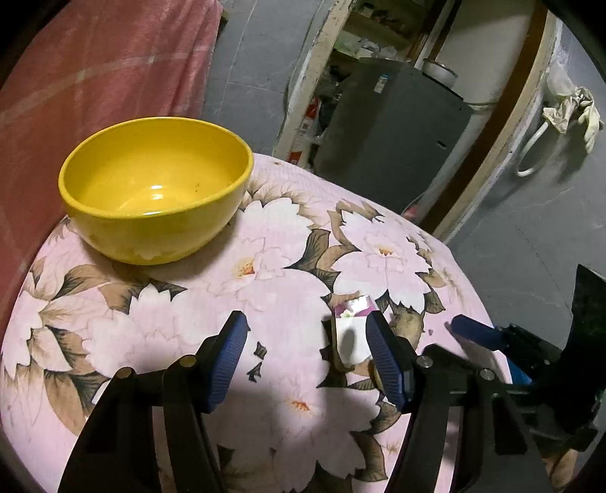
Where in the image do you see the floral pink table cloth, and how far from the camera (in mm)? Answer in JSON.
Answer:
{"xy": [280, 266], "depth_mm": 168}

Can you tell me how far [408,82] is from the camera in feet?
2.23

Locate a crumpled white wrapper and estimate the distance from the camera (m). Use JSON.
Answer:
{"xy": [352, 326], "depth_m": 0.136}

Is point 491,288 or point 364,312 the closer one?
point 364,312

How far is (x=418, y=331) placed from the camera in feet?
0.56

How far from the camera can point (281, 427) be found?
0.325 feet

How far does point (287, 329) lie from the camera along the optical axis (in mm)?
144

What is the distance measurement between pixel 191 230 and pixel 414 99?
1038 mm

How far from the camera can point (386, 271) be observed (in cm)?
19.1

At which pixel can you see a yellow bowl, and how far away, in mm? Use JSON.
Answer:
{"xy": [155, 186], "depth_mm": 170}

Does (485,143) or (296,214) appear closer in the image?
(296,214)

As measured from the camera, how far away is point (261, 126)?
1.634 feet

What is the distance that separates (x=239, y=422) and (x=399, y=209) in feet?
4.16

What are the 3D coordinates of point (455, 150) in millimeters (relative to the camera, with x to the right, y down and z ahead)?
(780, -541, 921)

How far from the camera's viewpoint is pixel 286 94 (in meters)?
0.45

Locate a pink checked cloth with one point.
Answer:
(94, 68)

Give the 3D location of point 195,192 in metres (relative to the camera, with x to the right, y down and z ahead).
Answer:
(-0.096, -0.055, 0.184)

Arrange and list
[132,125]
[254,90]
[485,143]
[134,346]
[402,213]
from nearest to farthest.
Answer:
[134,346]
[132,125]
[254,90]
[485,143]
[402,213]

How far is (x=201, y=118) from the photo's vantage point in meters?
0.45

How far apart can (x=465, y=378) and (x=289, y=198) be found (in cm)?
18.2

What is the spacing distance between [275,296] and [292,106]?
49.7 centimetres
